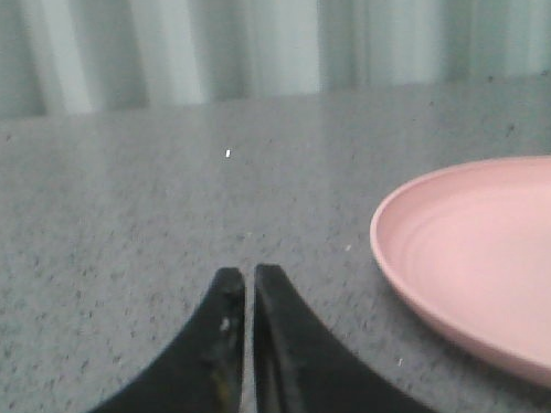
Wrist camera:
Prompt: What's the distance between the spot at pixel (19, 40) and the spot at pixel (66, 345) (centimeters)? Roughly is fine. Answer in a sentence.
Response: It's about 56 centimeters.

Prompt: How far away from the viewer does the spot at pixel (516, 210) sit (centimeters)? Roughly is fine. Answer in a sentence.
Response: Its depth is about 33 centimeters.

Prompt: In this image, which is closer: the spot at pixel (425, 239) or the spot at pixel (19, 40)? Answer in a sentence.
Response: The spot at pixel (425, 239) is nearer the lens.

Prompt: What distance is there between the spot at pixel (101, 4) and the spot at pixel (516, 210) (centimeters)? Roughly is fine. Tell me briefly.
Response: About 56 centimeters, straight-line.

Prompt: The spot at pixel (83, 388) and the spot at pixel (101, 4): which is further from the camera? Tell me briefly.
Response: The spot at pixel (101, 4), by depth.

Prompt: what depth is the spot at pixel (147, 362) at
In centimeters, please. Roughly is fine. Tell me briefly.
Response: 24 centimeters.

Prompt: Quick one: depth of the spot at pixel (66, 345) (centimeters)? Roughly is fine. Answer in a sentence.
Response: I'd estimate 25 centimeters.

